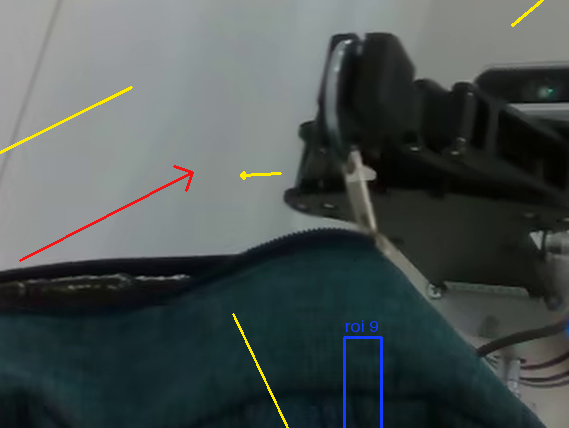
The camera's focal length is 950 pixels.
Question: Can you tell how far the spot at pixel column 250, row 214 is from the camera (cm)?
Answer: 105.4 cm

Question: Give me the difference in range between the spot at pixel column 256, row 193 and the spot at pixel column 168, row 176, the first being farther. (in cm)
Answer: 20.8 cm

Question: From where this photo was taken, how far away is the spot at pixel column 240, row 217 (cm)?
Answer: 102.7 cm

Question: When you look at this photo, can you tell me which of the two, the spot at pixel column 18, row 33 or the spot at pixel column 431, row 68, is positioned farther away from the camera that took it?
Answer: The spot at pixel column 431, row 68

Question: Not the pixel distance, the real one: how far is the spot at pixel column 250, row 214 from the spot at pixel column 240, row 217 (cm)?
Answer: 2.9 cm

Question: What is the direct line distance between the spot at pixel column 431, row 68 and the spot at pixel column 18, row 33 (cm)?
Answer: 96.9 cm

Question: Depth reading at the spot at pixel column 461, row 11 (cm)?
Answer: 146.3 cm

